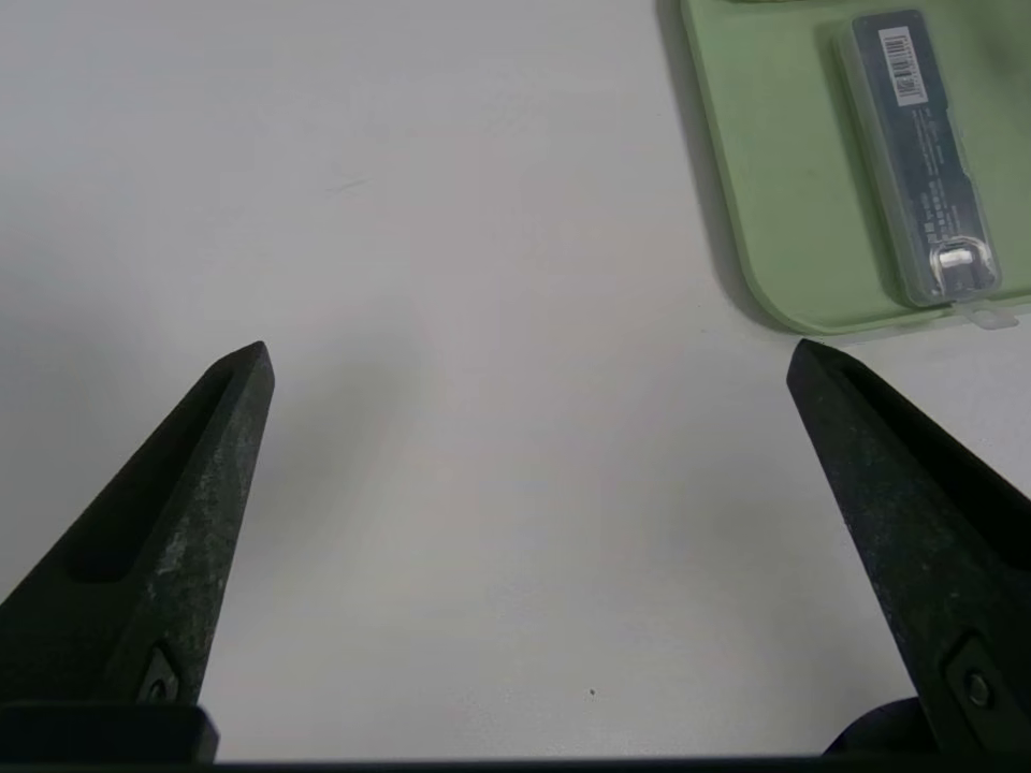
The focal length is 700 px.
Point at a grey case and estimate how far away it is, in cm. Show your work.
Location: (920, 161)
Endpoints: (872, 171), (957, 146)
Apparent span = sqrt((957 - 872)**2 + (171 - 146)**2) = 89 px
Actual span ~ 3.6 cm
Depth = focal length * actual span / apparent span = 700 * 3.6 / 89 = 28.3 cm
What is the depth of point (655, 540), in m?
0.269
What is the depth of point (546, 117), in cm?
29.1
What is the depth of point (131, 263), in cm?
27.2
